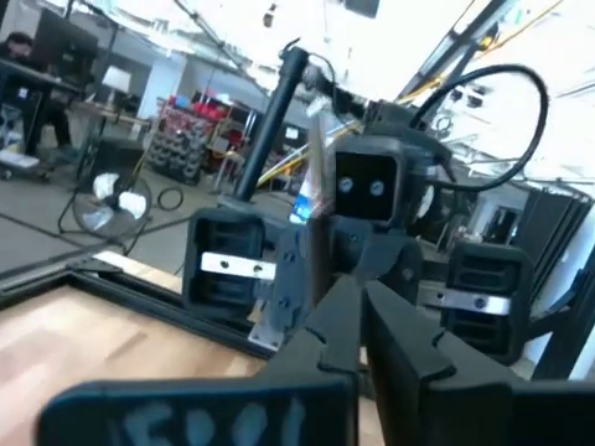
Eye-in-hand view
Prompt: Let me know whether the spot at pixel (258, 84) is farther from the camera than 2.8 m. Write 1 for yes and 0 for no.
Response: 1

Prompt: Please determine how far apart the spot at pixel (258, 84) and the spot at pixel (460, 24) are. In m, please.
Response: 2.45 m

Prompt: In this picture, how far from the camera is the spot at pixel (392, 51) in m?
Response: 4.05 m

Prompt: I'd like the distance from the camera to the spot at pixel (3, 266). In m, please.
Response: 2.22 m

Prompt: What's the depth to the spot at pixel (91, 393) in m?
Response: 0.04 m

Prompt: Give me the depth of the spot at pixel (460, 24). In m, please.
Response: 3.08 m

